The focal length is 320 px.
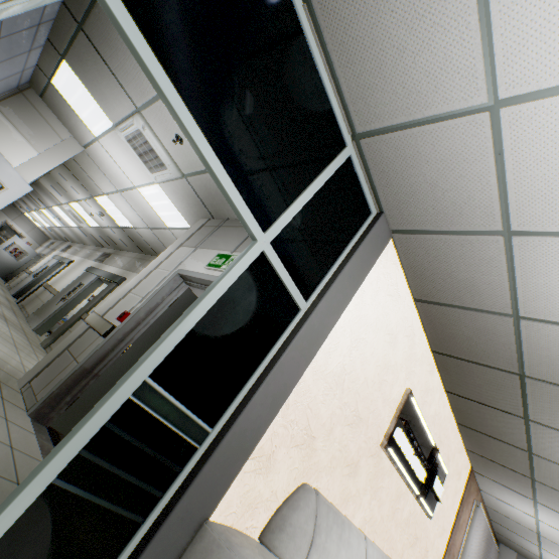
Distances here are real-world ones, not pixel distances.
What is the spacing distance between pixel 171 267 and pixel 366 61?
3478mm

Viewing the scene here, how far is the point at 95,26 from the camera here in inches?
140

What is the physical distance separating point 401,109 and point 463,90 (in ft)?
1.35

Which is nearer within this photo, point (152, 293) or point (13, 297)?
point (152, 293)

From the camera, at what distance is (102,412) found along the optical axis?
63.1 inches

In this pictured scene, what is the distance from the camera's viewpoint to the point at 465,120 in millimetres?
2051

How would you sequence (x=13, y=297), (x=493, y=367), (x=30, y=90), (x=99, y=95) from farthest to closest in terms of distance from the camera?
(x=13, y=297) → (x=30, y=90) → (x=99, y=95) → (x=493, y=367)

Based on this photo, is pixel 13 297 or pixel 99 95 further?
pixel 13 297

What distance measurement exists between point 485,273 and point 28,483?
132 inches

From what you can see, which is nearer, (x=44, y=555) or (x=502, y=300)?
(x=44, y=555)

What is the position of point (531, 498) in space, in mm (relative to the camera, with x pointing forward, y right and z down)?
(5712, 4436, 3839)

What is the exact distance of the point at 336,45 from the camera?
7.18ft

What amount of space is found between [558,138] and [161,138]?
4.31 meters

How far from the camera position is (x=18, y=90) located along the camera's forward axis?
18.6 ft

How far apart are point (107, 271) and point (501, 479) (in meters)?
10.7

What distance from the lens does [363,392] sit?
319 centimetres

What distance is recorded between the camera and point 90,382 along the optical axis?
372cm

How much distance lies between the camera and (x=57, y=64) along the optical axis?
184 inches

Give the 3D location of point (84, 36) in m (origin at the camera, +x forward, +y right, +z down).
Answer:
(3.81, -2.34, -2.91)

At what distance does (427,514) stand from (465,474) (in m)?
2.02

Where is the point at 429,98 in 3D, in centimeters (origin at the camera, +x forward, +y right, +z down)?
(208, 100, -121)

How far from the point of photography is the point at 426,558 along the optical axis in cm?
507

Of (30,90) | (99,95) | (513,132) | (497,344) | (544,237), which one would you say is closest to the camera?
(513,132)
